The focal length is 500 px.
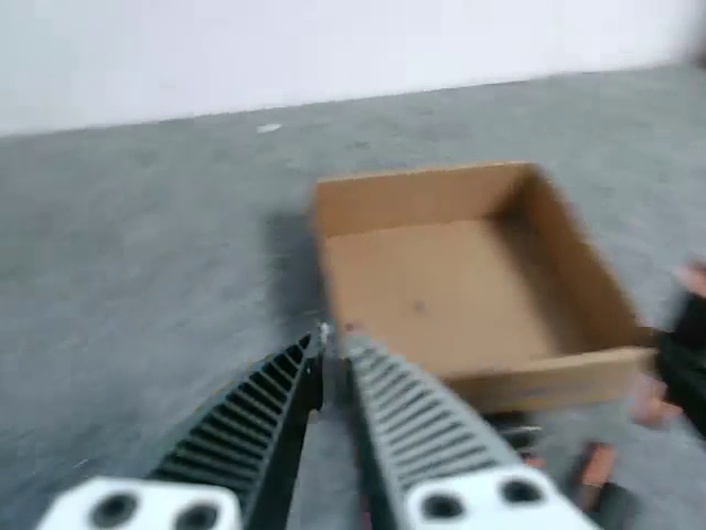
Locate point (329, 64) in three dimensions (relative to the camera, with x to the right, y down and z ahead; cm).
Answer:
(-2.1, -17.8, 44.6)

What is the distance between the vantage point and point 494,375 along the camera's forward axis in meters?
0.230

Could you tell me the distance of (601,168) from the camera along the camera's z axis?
0.410 metres

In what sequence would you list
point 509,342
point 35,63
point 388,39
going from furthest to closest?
point 388,39 → point 35,63 → point 509,342

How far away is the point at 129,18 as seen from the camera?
1.242 feet

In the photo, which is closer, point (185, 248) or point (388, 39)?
point (185, 248)

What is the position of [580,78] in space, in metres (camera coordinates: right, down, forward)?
(0.228, -0.185, 0.499)

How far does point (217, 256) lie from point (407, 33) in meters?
0.264

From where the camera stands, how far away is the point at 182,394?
27.9 cm

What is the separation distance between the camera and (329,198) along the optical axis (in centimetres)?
32.7

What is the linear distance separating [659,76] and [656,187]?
0.595 ft

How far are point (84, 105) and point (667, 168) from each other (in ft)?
1.605

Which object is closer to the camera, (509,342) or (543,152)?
(509,342)

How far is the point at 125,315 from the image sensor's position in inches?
12.31

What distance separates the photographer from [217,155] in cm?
41.7

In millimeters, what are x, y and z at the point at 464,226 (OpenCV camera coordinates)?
(82, -27, 363)

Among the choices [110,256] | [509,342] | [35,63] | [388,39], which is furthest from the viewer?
[388,39]

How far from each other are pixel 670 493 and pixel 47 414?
32.6 cm

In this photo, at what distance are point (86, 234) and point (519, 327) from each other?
0.994ft

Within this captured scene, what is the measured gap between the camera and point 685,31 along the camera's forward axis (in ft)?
1.686

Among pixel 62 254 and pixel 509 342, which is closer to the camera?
pixel 509 342

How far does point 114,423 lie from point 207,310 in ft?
0.268

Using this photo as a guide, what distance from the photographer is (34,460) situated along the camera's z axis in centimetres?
25.5
